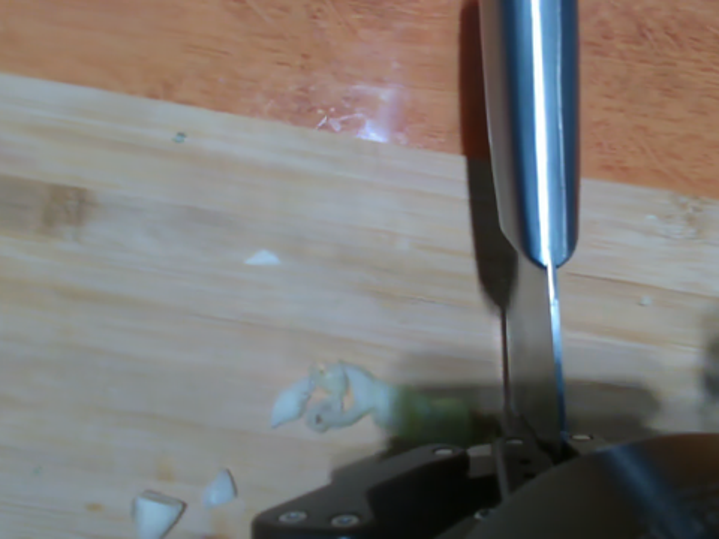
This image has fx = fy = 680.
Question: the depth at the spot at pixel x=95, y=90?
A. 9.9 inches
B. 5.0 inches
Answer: A. 9.9 inches

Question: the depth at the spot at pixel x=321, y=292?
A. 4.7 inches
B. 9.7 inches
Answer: B. 9.7 inches

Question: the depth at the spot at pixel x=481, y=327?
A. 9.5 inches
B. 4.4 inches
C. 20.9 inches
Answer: A. 9.5 inches

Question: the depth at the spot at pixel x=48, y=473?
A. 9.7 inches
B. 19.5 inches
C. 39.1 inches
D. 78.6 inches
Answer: A. 9.7 inches

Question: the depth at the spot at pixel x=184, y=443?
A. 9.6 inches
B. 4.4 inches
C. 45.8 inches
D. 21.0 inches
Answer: A. 9.6 inches

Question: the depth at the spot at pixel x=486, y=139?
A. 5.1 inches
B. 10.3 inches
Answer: B. 10.3 inches

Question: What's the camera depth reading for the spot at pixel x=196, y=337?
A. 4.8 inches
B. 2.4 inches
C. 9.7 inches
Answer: C. 9.7 inches

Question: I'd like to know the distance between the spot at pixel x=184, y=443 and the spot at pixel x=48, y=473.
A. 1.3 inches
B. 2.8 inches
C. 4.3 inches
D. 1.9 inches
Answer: D. 1.9 inches

